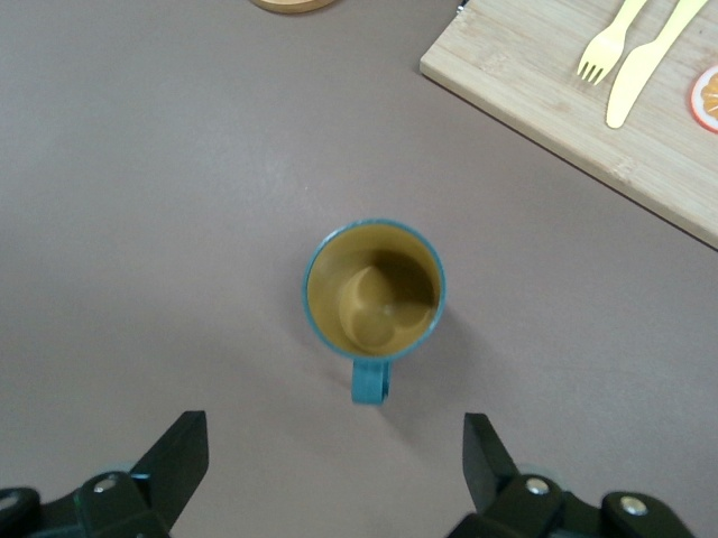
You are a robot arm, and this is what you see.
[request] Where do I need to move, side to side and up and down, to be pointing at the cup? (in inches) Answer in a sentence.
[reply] The offset is 0.8 in to the right and 1.5 in up.
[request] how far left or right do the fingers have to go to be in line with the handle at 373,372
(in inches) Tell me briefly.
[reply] 0.6 in to the right, roughly.
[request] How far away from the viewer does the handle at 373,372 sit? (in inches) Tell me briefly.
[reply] 9.8 in, roughly.
